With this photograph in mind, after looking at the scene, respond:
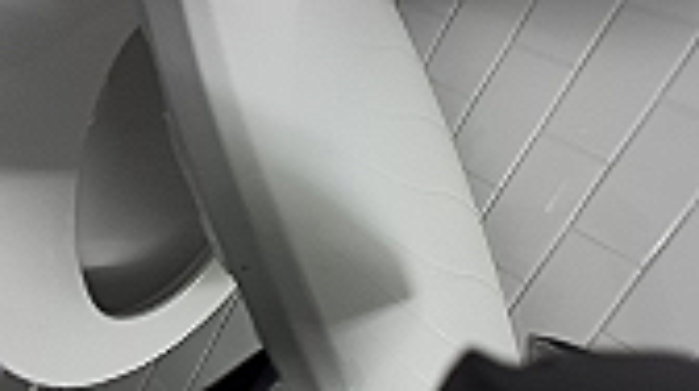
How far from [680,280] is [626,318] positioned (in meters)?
0.059

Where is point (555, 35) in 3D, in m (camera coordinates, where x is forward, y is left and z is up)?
(0.380, -0.217, 0.175)

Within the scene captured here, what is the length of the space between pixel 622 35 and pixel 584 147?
11.2cm

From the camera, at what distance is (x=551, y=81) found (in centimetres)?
38.8

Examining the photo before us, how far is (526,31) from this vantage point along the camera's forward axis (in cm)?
38.7

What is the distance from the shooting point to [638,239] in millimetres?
365

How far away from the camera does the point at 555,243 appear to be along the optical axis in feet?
1.296

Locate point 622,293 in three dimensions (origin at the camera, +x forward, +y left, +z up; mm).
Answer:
(373, -280, -89)

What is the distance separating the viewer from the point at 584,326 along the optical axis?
1.273ft

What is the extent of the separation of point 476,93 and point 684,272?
0.869 feet

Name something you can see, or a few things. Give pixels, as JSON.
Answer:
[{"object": "lid", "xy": [343, 189]}, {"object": "seat ring", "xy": [43, 272]}]

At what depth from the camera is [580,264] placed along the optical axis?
1.266 feet

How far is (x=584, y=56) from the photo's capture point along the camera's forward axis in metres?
0.376

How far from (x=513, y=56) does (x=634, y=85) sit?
0.117 m

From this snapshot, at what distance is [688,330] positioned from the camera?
347 mm
